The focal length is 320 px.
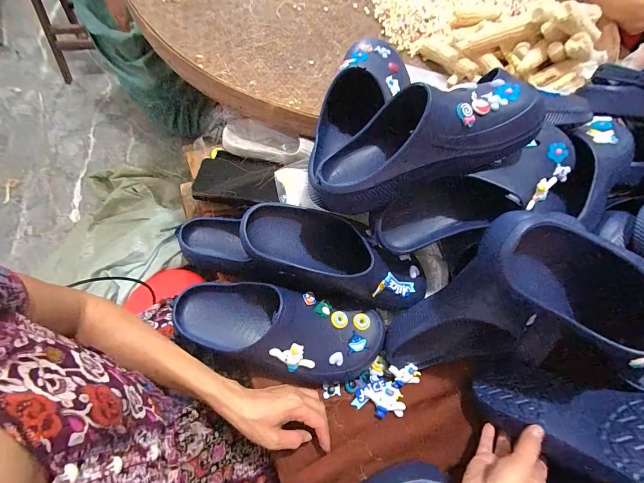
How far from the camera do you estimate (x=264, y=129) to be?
1.884 feet

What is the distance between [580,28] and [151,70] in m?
1.273

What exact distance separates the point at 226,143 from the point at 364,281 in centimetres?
35.8

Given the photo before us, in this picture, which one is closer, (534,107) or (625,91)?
(534,107)

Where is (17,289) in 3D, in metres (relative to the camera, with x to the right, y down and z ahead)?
(-0.262, 0.041, 0.275)

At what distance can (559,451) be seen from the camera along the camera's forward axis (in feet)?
1.199

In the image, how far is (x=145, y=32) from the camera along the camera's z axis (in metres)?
0.603

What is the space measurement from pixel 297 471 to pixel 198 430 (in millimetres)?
145

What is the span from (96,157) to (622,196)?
1.888 meters

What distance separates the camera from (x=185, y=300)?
18.94 inches

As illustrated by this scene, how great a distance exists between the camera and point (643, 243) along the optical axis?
0.419 m

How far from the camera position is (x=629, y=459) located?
0.326 meters

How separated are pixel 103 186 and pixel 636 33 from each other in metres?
1.701

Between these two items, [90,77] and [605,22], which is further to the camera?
[90,77]

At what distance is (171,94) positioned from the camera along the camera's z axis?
1.274 metres

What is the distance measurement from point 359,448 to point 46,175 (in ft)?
5.614

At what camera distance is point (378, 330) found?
0.463 meters

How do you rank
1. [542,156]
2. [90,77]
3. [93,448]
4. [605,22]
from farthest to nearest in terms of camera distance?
[90,77] > [605,22] > [542,156] > [93,448]

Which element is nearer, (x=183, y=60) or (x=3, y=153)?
(x=183, y=60)

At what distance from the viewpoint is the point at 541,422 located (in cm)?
38.6

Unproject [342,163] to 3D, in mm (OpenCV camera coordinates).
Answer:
(26, -100, 410)

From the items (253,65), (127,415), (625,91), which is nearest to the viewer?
(127,415)

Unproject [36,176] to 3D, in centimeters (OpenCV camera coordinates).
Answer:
(-126.2, -28.6, 141.2)
